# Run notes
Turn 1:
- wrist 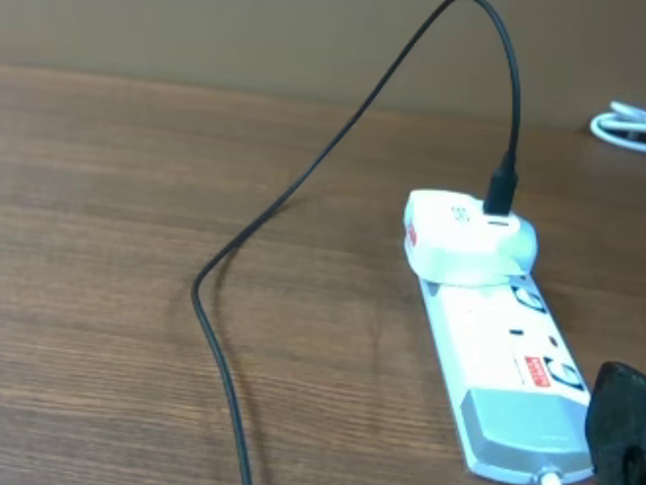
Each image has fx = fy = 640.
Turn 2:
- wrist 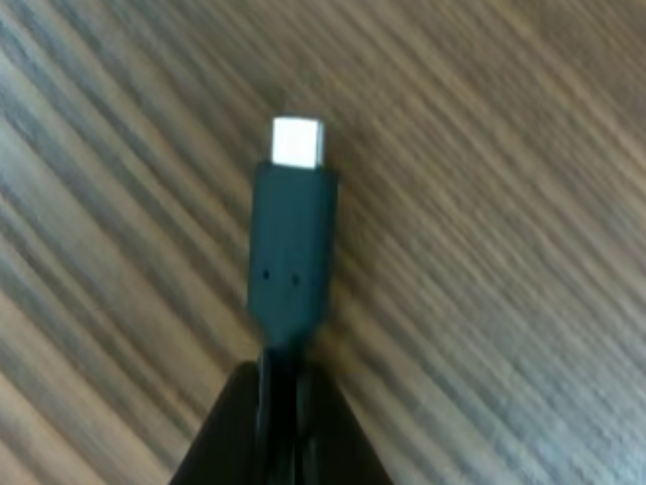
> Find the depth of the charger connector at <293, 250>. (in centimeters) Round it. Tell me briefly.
9 cm.
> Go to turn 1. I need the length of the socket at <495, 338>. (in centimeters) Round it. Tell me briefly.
Roughly 15 cm.
